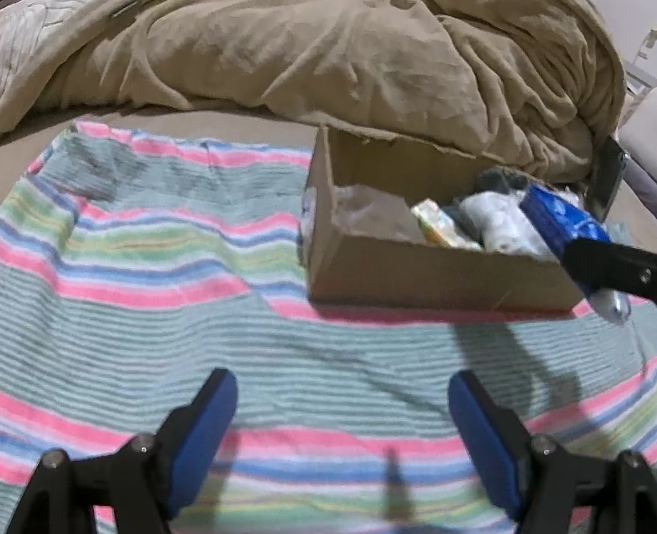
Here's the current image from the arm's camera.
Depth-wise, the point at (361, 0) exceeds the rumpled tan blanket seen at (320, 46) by 4 inches.
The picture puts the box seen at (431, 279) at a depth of 8 inches.
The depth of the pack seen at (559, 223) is 5 inches.
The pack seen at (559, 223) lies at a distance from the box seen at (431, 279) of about 4 inches.
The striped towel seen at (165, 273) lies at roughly 9 inches from the camera.
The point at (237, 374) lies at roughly 7 inches from the camera.
